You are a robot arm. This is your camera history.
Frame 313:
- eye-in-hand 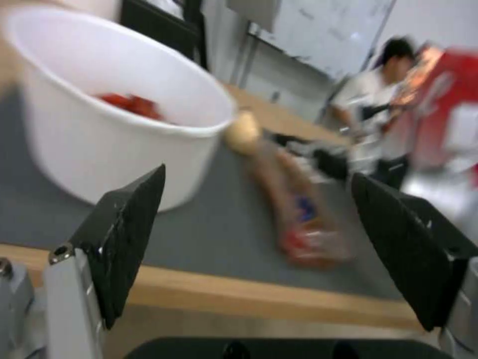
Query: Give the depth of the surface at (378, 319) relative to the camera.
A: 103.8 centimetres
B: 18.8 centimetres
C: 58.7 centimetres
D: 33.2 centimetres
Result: D
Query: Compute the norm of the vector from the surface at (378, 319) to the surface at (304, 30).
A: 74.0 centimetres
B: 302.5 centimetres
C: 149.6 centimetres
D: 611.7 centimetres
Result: B
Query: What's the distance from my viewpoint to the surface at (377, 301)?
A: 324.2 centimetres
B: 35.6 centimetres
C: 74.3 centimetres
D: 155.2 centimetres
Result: B
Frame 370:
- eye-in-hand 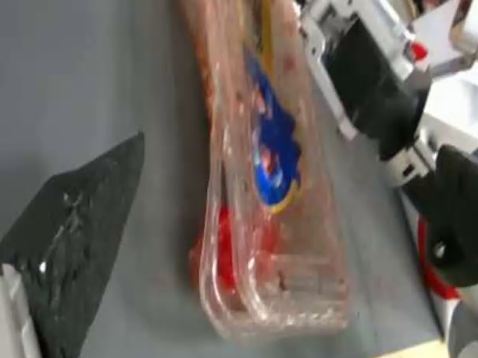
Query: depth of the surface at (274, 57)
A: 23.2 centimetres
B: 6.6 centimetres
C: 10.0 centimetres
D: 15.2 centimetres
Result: A
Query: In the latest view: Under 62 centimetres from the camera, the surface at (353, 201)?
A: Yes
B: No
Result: A
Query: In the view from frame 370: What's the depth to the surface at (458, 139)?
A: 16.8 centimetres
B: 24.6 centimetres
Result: A
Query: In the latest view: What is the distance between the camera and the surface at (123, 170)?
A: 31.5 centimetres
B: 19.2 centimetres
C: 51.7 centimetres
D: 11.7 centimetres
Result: D
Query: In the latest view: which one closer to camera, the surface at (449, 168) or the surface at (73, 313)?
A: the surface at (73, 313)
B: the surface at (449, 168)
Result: A
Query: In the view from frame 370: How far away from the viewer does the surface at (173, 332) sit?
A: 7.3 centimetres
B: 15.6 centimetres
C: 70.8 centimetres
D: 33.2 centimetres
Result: B
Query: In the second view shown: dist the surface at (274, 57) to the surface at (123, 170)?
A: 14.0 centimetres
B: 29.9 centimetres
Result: A
